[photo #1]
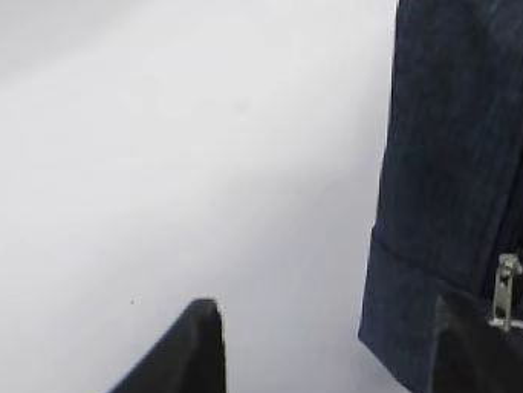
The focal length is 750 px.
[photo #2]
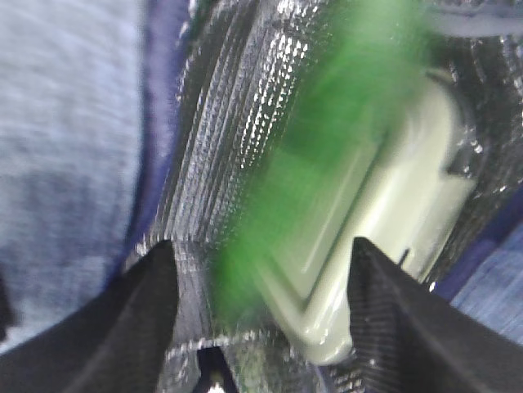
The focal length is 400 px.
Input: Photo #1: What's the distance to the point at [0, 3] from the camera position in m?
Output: 0.669 meters
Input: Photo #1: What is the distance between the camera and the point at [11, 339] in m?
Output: 0.356 meters
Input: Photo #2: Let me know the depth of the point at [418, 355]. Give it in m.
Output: 0.067 meters
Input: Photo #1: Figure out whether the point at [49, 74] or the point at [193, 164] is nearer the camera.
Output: the point at [193, 164]
